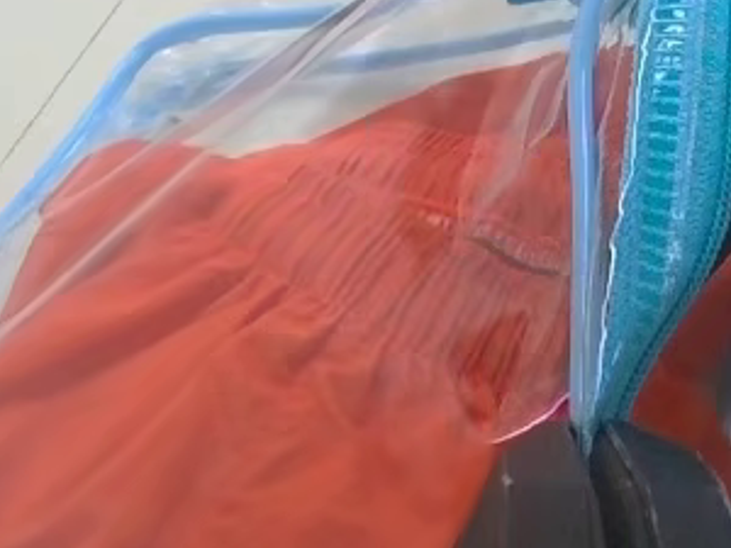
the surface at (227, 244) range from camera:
0.211 meters
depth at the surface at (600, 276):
0.099 meters
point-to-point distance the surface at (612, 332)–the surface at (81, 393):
0.135 meters
